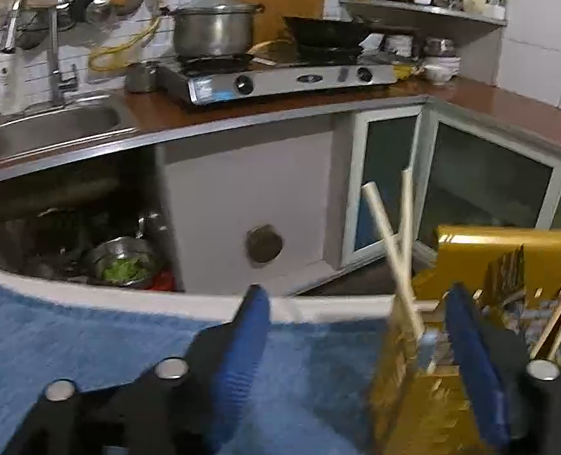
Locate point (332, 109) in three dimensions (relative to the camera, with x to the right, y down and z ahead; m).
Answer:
(0.139, -0.325, 1.056)

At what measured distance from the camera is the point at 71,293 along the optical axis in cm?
40.4

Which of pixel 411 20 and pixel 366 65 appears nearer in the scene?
pixel 366 65

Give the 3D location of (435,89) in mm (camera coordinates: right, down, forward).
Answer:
(568, -517, 1335)

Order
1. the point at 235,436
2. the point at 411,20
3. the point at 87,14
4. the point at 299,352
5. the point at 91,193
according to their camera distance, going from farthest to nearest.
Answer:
the point at 411,20, the point at 87,14, the point at 91,193, the point at 299,352, the point at 235,436

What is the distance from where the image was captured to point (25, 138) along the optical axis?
823 mm

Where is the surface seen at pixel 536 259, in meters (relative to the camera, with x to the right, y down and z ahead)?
(0.168, 0.024, 0.224)

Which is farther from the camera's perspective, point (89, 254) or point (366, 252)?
point (366, 252)

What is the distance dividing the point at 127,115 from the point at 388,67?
0.824m

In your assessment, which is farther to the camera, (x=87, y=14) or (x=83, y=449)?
(x=87, y=14)

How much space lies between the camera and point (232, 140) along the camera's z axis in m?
1.010

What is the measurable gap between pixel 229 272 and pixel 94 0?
36.77 inches

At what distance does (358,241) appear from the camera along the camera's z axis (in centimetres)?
140.9

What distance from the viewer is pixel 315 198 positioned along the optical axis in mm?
1284

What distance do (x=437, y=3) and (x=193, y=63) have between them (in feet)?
3.411

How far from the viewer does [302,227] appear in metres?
1.312

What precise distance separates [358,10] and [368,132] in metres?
0.758

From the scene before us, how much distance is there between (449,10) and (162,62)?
1090mm

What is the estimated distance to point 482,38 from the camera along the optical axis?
4.831ft

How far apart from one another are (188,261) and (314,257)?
0.496 metres

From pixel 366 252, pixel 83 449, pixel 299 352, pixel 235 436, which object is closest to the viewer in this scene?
pixel 83 449

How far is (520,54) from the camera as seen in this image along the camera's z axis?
4.433 feet

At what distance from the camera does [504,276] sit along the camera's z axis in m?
0.231
